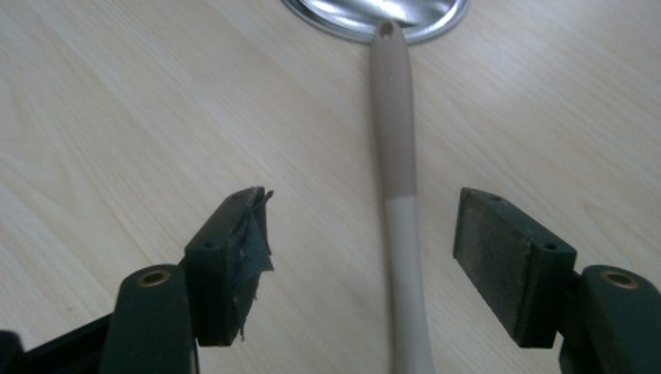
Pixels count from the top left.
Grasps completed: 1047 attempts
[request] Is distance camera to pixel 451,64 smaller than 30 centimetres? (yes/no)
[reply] yes
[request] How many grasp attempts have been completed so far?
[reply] 1047 grasp attempts have been completed.
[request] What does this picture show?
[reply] It shows a long beige and pale grey handle lying between two dark gripper jaws, with a shiny metal object at the top edge.
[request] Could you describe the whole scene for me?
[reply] A robot gripper is looking down at a pale surface with a wood-grain pattern. A long, slim handle in beige and pale grey lies between its two dark jaws, and the left jaw has a torn, ragged covering. At the top, part of a shiny silver object with a rounded rim is visible.
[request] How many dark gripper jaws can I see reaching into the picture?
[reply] There are two dark gripper jaws.
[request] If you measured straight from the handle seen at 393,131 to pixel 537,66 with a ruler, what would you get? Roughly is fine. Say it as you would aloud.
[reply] twelve centimetres
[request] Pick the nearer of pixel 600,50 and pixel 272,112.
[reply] pixel 272,112
